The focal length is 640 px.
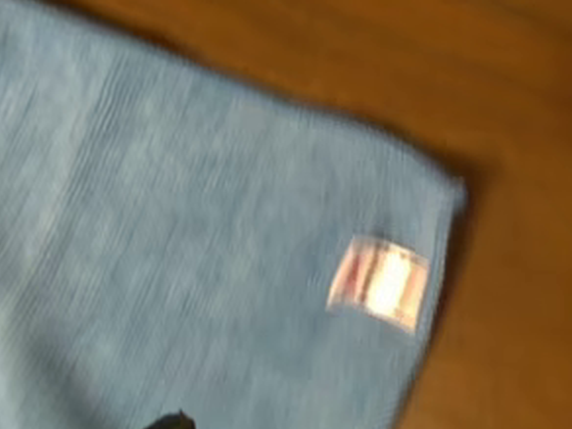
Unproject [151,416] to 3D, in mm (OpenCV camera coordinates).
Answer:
(-48, 74, 245)

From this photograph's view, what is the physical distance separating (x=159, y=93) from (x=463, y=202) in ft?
0.39

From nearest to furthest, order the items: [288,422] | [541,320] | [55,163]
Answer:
[541,320]
[288,422]
[55,163]

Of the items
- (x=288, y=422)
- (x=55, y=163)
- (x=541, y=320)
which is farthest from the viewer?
(x=55, y=163)

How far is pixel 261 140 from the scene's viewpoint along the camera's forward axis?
23.5cm

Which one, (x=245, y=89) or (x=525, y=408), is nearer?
(x=525, y=408)

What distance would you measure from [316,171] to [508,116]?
0.229 feet

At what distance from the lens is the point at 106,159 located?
253 mm

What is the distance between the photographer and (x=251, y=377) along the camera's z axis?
0.23 metres

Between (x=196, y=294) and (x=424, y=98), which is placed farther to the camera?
(x=196, y=294)

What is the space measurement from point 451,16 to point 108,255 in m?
0.15

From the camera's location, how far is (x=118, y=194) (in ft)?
0.82

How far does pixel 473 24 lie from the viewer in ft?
0.70

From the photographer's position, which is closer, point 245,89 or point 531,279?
point 531,279

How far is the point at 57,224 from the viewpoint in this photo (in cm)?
25.8

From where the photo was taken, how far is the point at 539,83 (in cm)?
20.6

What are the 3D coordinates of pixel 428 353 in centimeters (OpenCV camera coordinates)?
(4.9, 4.8, 21.5)

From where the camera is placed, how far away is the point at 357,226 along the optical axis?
224 millimetres

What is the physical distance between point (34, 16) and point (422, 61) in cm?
14.4

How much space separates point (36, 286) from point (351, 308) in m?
0.12

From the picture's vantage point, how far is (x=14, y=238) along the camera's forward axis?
0.26 m

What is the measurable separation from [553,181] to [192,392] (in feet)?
0.49

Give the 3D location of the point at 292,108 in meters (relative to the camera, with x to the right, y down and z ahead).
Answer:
(0.003, -0.038, 0.232)
